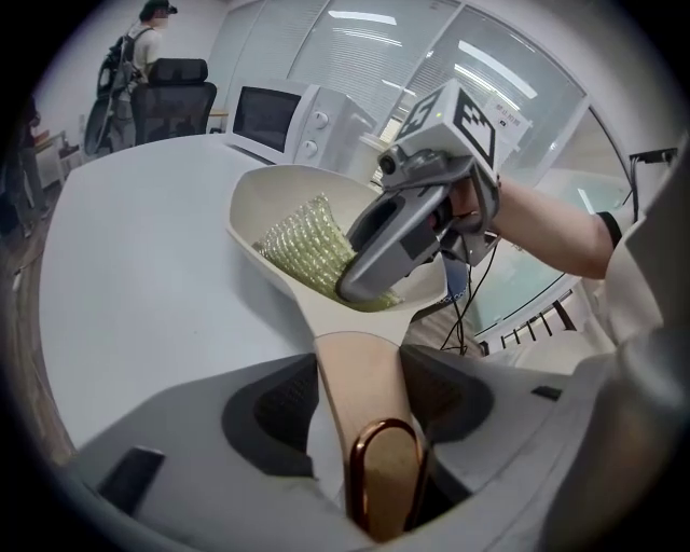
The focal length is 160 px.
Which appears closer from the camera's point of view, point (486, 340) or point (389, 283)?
point (389, 283)

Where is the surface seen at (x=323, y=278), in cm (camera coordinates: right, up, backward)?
(-2.3, -0.5, -12.1)

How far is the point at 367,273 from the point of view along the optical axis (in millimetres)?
114

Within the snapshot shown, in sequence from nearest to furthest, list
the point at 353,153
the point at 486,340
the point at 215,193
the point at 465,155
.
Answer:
the point at 465,155, the point at 215,193, the point at 353,153, the point at 486,340

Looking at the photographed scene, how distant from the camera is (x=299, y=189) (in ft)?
0.854

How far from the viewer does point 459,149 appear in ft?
0.319

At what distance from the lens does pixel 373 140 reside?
0.345 meters

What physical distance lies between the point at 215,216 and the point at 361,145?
14.63 inches

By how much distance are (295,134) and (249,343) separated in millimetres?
464

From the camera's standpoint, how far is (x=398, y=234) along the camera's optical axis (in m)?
0.111

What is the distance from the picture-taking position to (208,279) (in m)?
0.156

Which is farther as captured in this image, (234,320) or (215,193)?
(215,193)

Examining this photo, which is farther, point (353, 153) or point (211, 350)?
point (353, 153)

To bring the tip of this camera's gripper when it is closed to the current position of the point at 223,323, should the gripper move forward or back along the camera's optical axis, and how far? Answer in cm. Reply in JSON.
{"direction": "forward", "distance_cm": 2.7}

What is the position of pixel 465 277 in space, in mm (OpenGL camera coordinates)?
(259, -14, -342)

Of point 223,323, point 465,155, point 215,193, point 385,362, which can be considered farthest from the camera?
point 215,193

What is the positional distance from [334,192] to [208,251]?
23.9 centimetres

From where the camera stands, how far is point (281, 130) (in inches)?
13.51

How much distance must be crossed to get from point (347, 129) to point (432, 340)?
1.761 meters

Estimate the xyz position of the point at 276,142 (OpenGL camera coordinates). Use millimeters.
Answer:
(-226, 371, -367)

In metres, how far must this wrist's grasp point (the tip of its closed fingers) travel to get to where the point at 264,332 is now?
0.113

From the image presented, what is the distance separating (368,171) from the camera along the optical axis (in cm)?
40.8

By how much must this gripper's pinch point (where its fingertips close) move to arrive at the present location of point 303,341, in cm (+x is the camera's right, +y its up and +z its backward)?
(-6.5, -2.3, -5.6)

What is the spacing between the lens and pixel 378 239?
114 millimetres

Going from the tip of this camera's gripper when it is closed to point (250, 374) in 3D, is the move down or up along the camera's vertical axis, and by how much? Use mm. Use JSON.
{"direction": "up", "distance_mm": 20}

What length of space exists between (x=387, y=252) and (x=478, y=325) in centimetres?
253.2

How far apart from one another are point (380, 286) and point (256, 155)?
61.9 cm
